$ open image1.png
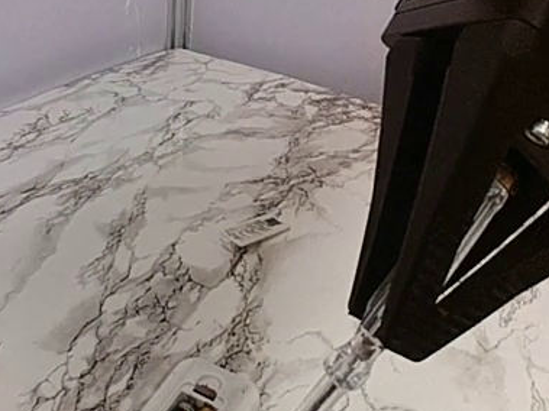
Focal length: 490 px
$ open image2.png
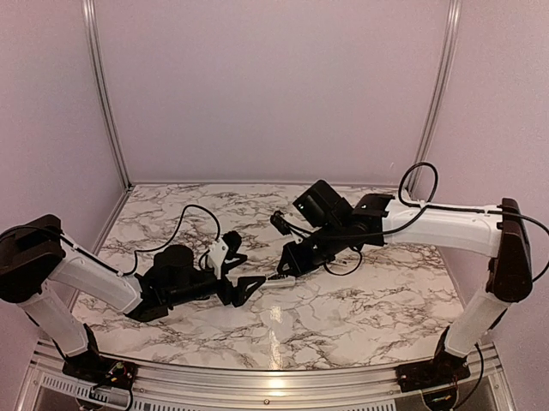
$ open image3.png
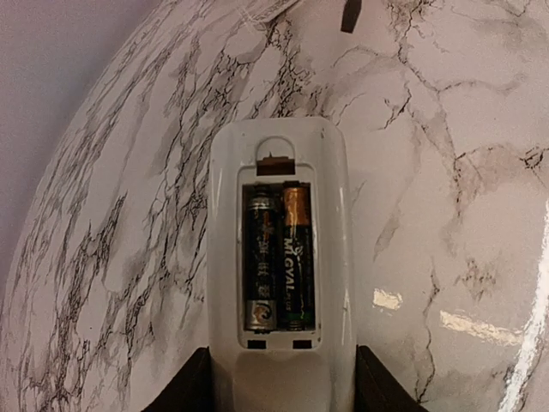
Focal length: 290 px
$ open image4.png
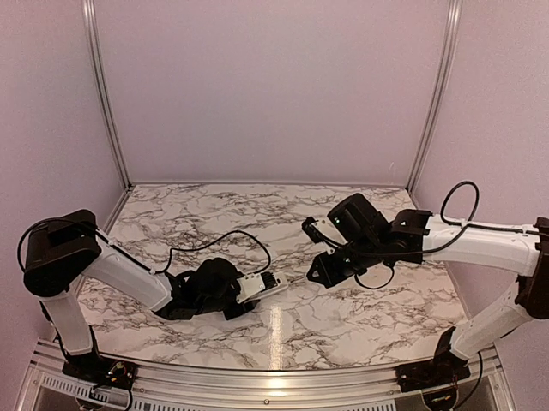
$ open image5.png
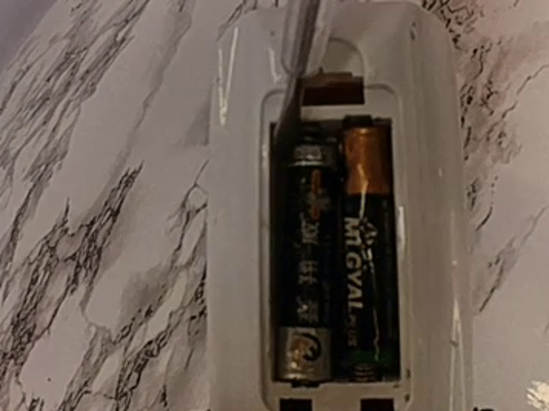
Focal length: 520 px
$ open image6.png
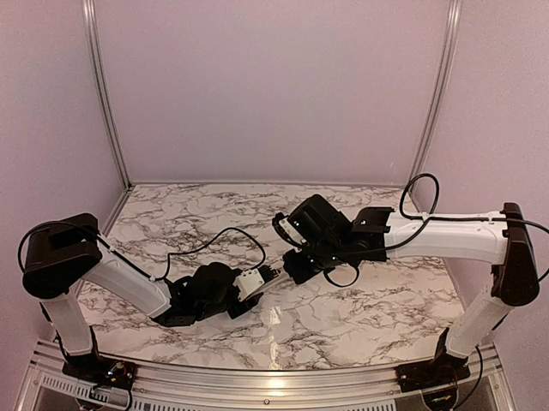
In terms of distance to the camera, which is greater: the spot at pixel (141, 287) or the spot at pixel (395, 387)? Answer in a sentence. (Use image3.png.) Between the spot at pixel (141, 287) and the spot at pixel (395, 387), the one lying at greater depth is the spot at pixel (141, 287).
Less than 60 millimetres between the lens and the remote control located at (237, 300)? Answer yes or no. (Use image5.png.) No.
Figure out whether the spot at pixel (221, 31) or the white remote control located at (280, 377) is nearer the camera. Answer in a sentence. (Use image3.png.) Weighing the white remote control located at (280, 377) against the spot at pixel (221, 31) for camera distance, the nearer is the white remote control located at (280, 377).
